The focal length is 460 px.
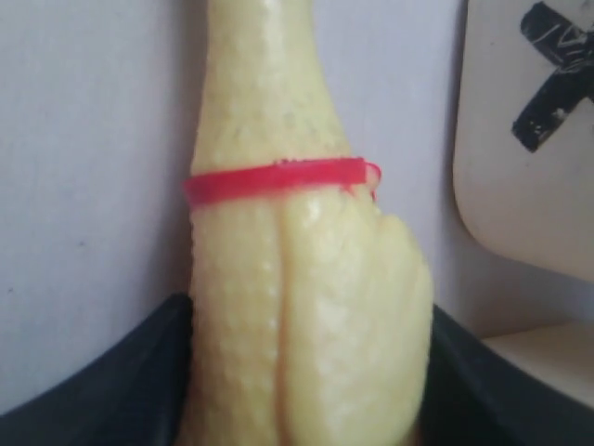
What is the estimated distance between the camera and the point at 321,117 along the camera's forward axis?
0.10 metres

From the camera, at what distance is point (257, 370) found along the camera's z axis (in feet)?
0.29

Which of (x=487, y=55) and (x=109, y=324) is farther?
(x=487, y=55)

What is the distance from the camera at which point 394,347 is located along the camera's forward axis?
90 mm

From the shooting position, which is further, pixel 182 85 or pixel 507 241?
pixel 507 241

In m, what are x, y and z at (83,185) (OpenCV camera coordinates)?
(-0.055, -0.005, 0.119)

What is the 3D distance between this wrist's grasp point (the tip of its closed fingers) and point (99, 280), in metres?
0.05

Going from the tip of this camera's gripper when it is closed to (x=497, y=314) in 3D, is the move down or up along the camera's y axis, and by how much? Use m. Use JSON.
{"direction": "down", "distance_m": 0.027}

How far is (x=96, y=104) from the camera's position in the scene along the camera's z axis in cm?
11.8

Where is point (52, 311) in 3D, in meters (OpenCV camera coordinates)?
(-0.062, 0.028, 0.118)

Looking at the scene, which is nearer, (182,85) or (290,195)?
(290,195)

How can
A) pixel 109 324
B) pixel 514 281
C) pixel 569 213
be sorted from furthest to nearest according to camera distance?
1. pixel 514 281
2. pixel 569 213
3. pixel 109 324

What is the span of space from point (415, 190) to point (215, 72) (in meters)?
0.12

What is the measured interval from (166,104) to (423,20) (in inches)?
4.67

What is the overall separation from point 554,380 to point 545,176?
8.2 cm

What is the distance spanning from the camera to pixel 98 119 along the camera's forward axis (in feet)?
0.39

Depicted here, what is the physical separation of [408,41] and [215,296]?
0.14m

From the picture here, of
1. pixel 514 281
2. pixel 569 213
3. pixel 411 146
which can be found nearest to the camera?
pixel 569 213

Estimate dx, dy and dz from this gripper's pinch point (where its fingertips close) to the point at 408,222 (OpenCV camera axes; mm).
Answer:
(50, -23, 78)

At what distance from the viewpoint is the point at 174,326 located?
0.10m

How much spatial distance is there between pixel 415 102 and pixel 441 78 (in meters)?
0.02

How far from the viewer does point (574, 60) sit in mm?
165

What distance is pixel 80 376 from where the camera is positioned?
0.259 feet

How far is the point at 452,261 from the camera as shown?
0.22 metres

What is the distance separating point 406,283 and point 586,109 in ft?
0.37

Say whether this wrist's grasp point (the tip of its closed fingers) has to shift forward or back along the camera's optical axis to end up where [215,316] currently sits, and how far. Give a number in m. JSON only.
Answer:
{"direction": "back", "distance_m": 0.025}

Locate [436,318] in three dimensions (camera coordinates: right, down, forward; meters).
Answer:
(0.031, 0.025, 0.100)
